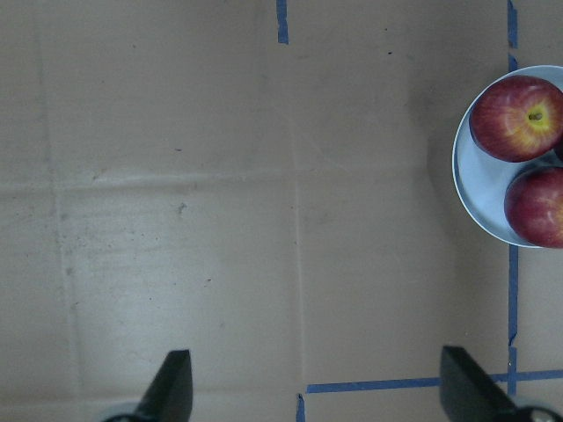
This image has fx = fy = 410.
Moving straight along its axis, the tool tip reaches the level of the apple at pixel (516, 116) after 20 cm.
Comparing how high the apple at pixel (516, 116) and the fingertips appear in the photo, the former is higher.
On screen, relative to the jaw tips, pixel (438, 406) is lower.
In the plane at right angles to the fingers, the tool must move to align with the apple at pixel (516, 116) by 19 cm right and 12 cm up.
